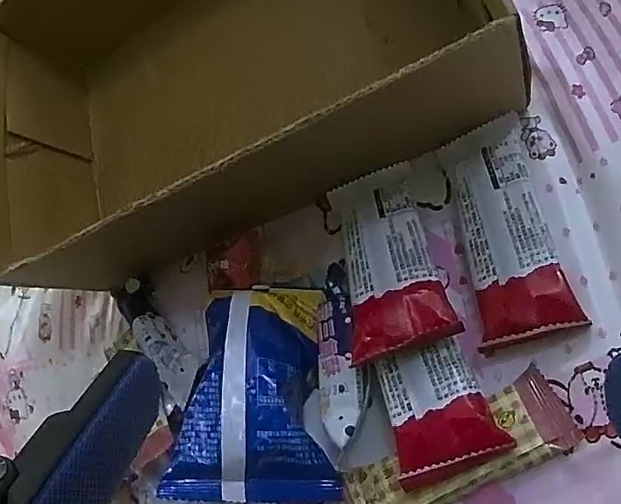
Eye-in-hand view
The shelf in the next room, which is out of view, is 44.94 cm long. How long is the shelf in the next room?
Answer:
The shelf in the next room is 44.94 cm long.
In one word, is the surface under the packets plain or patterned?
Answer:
Patterned
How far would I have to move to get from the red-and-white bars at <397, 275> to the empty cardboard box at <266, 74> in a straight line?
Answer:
approximately 0.160 meters
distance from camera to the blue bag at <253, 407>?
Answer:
approximately 0.213 meters
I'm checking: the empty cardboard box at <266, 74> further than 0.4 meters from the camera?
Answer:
no
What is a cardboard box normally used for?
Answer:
It is normally used for storing or carrying things.
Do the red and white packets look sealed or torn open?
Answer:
The red and white packets look sealed.
